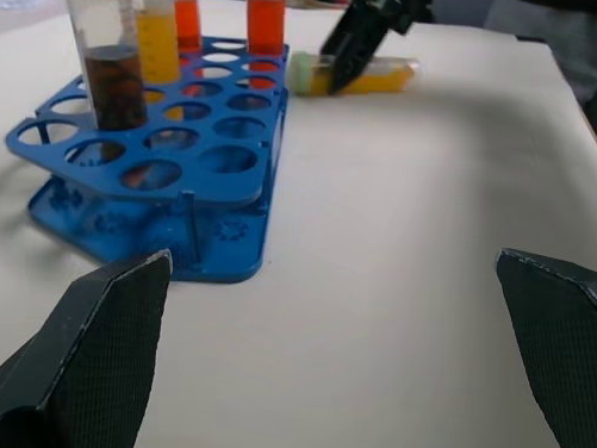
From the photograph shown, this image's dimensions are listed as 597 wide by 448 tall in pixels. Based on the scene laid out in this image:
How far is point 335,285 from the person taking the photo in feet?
0.73

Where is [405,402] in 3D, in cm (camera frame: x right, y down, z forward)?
(3.9, 6.5, 17.2)

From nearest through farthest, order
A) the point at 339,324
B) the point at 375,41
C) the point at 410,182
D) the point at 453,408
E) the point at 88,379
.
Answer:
the point at 88,379 < the point at 453,408 < the point at 339,324 < the point at 410,182 < the point at 375,41

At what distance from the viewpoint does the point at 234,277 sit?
0.708 feet

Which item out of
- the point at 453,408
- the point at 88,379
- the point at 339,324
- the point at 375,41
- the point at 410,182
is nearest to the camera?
the point at 88,379

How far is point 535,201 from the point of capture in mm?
293

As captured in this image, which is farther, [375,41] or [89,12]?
[375,41]

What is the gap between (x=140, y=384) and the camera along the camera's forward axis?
0.266 ft

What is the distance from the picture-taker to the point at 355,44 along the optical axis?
0.39 metres

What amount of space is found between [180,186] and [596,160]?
31.0 cm

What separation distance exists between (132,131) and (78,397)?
19.9cm

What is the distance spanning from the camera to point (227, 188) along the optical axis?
0.20 m

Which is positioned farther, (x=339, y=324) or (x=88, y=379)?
(x=339, y=324)

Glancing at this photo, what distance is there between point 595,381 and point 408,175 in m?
0.25

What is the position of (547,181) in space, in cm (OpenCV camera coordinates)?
(16.7, -2.8, 31.6)

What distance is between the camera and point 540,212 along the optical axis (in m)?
0.28

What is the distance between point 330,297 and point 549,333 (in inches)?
5.45

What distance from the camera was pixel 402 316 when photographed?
0.21 m

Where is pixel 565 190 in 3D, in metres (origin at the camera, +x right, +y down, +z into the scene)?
(0.175, -0.022, 0.308)

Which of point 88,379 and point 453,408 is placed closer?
point 88,379

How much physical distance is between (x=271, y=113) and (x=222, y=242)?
82mm

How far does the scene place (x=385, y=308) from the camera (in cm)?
21.0

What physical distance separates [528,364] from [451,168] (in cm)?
24.9
